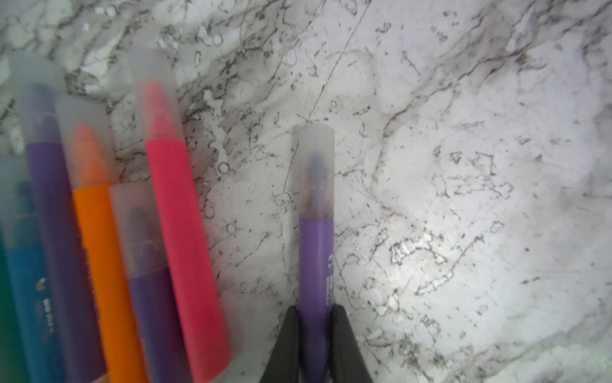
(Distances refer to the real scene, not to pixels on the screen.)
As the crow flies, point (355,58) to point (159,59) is 90 mm.
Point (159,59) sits 98 mm from the camera.
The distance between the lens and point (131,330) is 89 mm.
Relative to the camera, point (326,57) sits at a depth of 99 mm.
